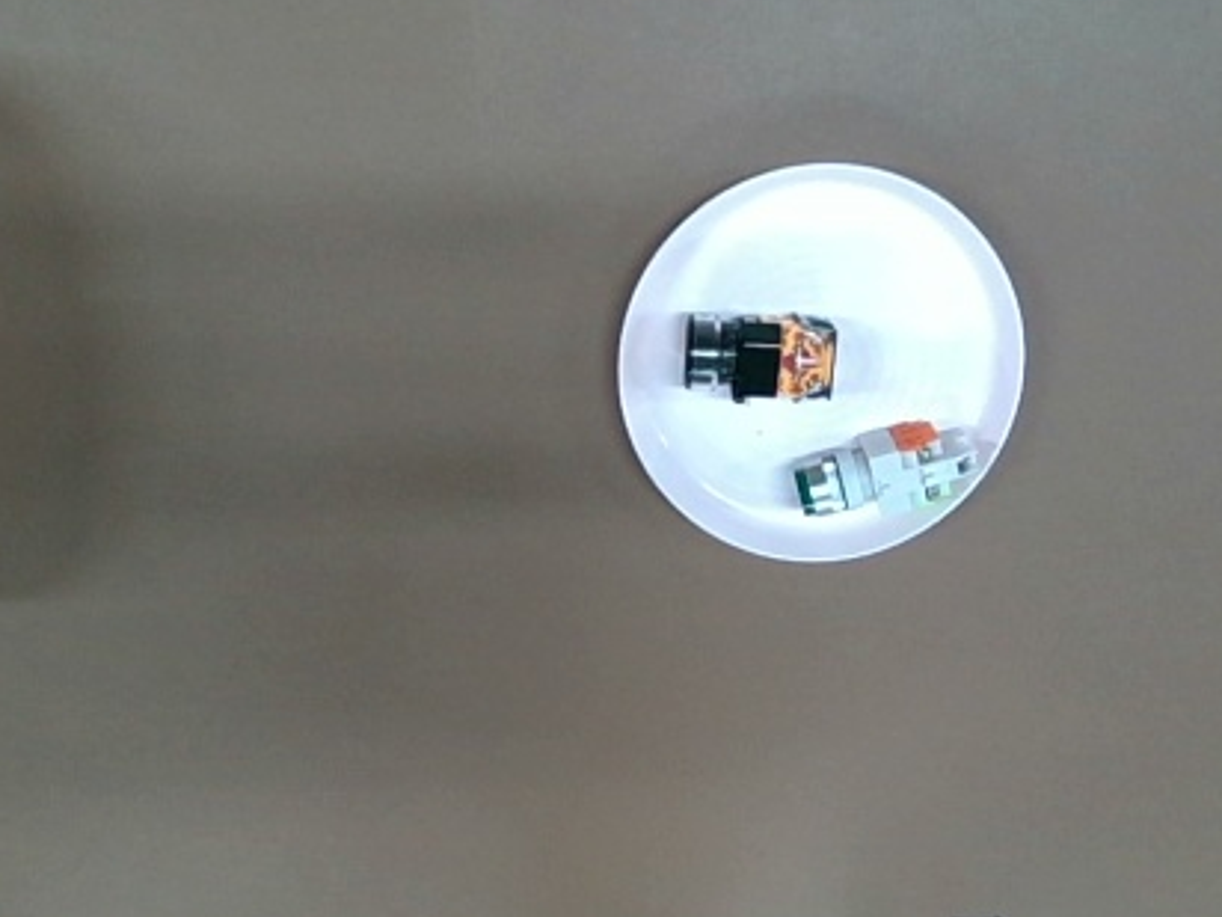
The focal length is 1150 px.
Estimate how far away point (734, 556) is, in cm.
57.4
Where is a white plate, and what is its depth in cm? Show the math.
Position in the image: (861, 247)
Edge pixels: (621, 362), (1021, 362)
Size in the image = 1021 - 621 = 400 px
Actual size ≈ 18.4 cm
Depth = focal length · actual size / size in the image = 1150 · 18.4 / 400 = 52.9 cm
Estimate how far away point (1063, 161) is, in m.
0.506
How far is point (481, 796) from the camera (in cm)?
62.6
